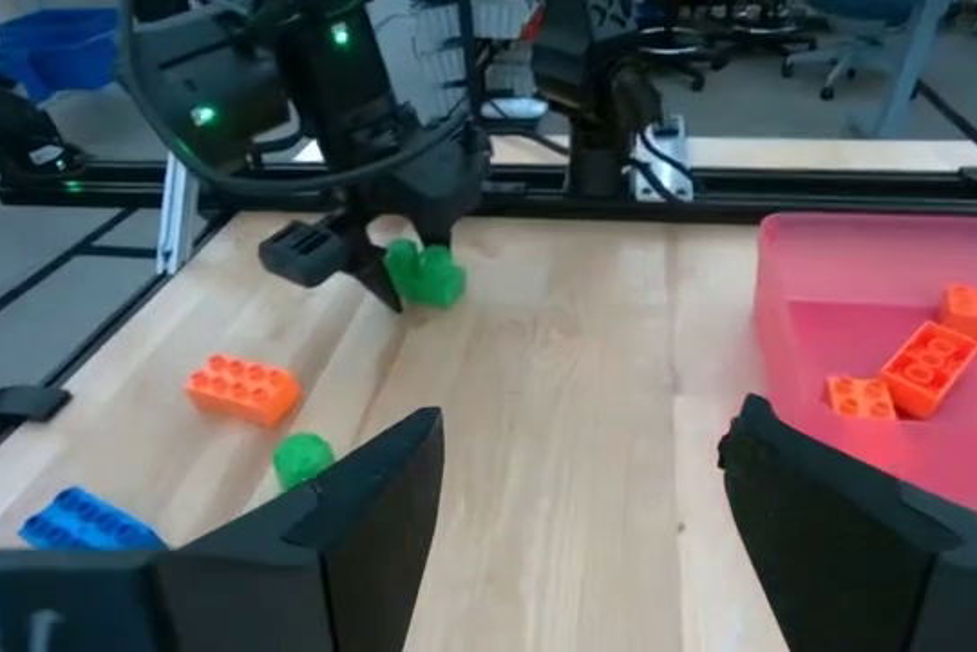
Does the orange block at (239,388) lie more than 20 centimeters away from the gripper's fingertips in a direct line?
Answer: Yep
Name the horizontal side of the green block at (304,453), as seen in the picture, where the gripper is.
Answer: Right
Say right or left: which way should the blue block at (78,524) move to be centred horizontally in this photo?
Answer: Right
On the screen, to get to the blue block at (78,524), which vertical direction does the orange block at (239,388) need to take?
Answer: Down
For the gripper to move toward the green block at (304,453), is the correct image-space direction up or down?
Answer: Down
